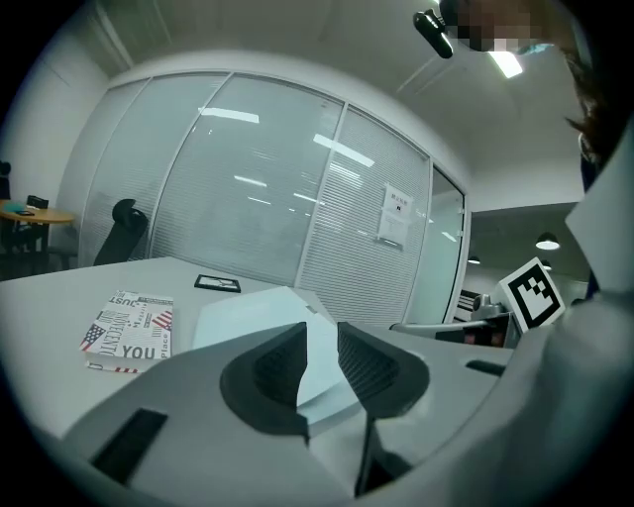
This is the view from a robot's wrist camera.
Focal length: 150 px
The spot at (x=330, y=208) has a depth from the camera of 1.029 metres.
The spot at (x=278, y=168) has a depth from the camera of 0.912 metres.
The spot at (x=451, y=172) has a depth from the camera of 1.487 metres.
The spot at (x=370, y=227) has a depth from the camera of 1.128 metres.
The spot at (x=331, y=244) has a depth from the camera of 1.041 metres.
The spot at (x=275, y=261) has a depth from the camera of 0.938 metres.
